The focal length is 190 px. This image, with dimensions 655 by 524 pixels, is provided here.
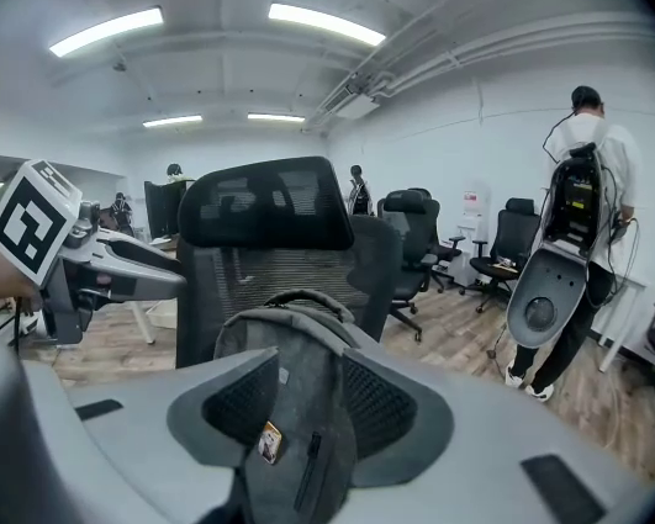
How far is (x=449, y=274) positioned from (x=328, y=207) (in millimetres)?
2701

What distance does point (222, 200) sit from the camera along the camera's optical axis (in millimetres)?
344

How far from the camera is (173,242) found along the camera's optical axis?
1.153 metres

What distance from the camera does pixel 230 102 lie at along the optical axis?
126.84 inches

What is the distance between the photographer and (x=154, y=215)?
116.6 centimetres

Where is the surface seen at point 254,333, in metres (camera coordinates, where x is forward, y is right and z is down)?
(0.280, -0.118, 0.118)

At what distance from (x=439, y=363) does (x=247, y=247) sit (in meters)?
1.462

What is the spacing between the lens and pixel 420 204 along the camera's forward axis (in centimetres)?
143.1

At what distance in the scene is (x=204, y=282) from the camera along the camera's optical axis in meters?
0.390

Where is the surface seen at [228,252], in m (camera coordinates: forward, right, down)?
(0.388, -0.224, -0.023)

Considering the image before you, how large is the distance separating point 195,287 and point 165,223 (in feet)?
5.257

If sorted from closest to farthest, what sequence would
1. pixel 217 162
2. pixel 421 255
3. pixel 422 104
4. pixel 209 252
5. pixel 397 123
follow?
pixel 209 252 → pixel 421 255 → pixel 422 104 → pixel 397 123 → pixel 217 162

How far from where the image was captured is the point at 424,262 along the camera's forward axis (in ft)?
3.877

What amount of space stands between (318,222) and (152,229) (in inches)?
64.65

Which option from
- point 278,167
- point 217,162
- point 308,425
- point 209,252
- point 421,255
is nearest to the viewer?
point 308,425

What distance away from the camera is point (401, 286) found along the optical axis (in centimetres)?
128.0

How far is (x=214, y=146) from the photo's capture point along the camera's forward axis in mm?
4129

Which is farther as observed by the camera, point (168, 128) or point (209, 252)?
point (168, 128)

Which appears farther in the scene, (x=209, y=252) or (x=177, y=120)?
(x=177, y=120)

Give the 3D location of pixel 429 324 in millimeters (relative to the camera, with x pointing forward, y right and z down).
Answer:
(1581, 945, 571)

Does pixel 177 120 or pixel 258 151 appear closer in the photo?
pixel 177 120

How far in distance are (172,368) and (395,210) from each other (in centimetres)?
220.3

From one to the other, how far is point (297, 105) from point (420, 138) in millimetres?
3255
